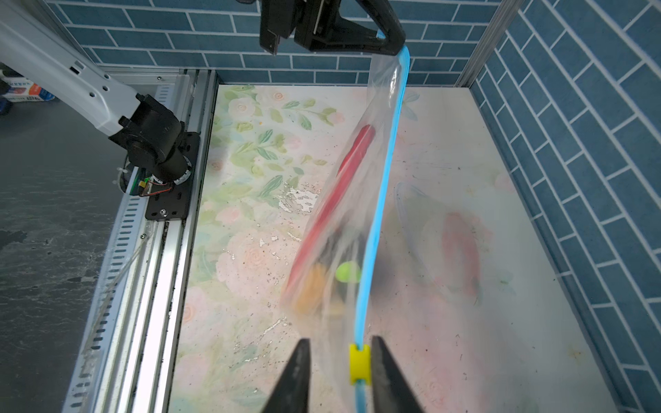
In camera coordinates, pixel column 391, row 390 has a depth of 66 mm.
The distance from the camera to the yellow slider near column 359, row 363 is 80 mm.
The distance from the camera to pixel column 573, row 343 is 422 mm.
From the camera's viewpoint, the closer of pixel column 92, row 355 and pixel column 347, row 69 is pixel column 92, row 355.
